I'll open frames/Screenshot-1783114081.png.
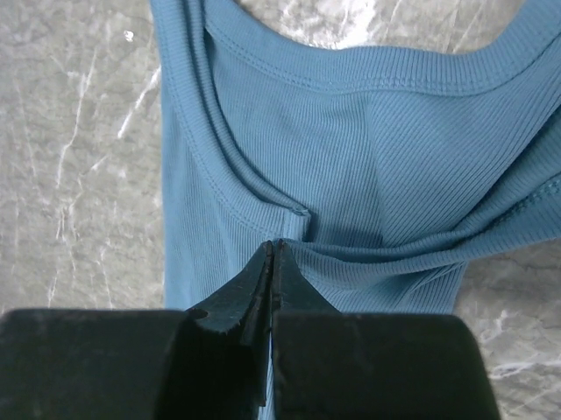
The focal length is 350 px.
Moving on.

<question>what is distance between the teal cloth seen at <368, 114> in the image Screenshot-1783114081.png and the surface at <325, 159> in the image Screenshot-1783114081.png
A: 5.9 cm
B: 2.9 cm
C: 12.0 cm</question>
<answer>B</answer>
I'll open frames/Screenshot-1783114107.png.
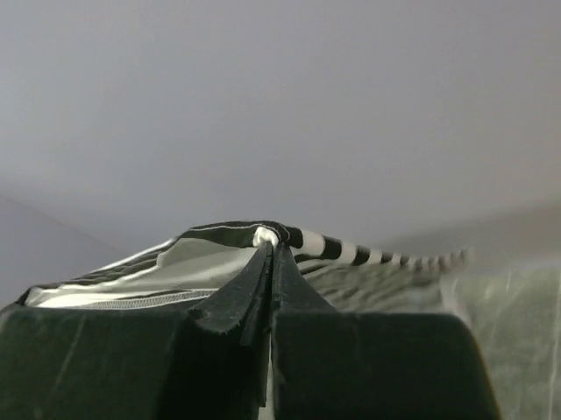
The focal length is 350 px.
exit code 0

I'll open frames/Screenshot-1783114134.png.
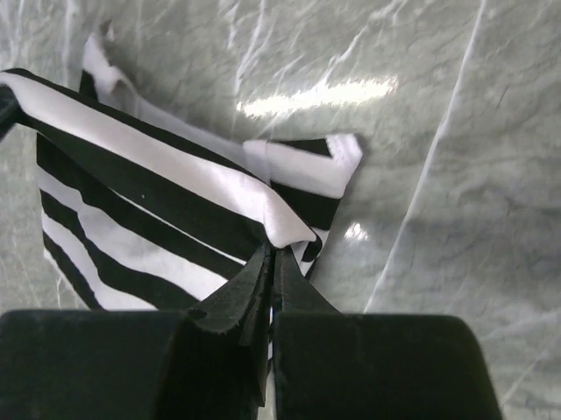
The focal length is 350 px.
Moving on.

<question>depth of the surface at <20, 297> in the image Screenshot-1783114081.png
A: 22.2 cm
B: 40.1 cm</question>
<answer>B</answer>
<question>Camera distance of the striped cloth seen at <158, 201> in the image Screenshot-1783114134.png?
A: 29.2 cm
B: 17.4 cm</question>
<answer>B</answer>
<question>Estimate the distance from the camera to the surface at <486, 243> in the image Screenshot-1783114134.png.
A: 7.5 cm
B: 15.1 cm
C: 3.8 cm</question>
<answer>B</answer>
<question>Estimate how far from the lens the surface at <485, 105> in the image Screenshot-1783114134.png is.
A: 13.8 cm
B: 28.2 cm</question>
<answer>A</answer>
